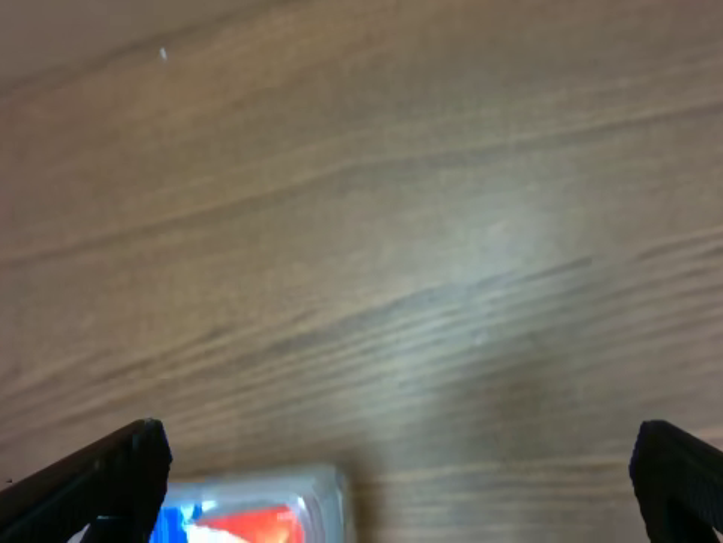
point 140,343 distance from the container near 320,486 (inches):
7.5
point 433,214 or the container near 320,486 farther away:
point 433,214
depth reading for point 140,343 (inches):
15.5
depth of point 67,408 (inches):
15.8
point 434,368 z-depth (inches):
13.1
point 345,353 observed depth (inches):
13.8
